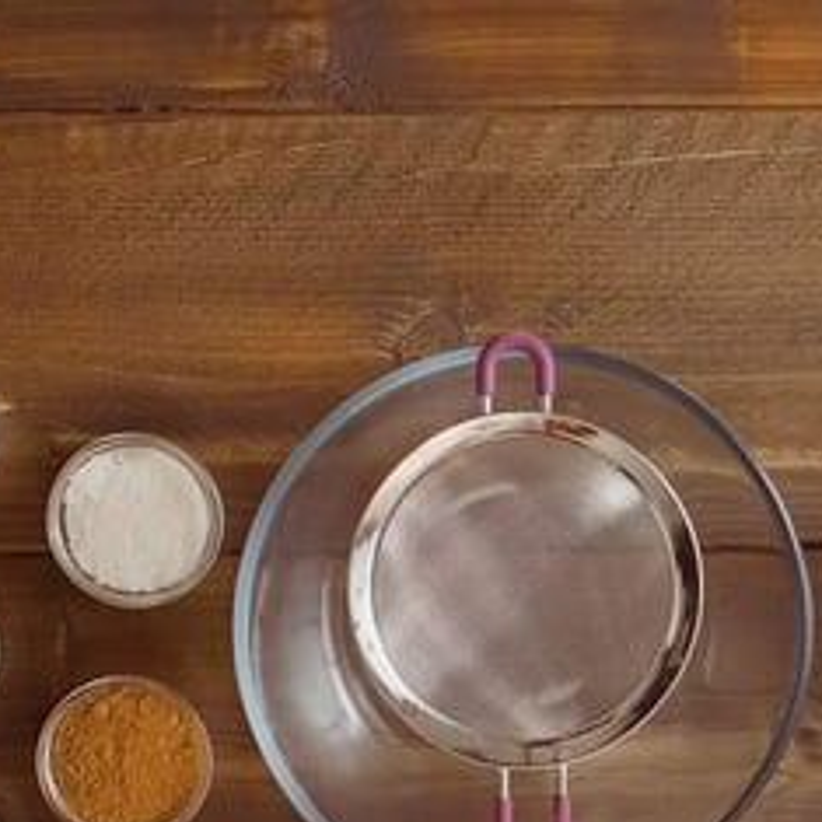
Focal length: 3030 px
<question>distance from camera to the metal sieve (feet)? Digits only.</question>
<answer>4.1</answer>
<question>Give me the range from the camera to the glass bowl with brown powder at 124,760. Report lengths in feet. Digits only.</question>
<answer>4.2</answer>
<question>Camera-to-glass mixing bowl at 445,788 range (feet)? Digits only.</question>
<answer>4.0</answer>
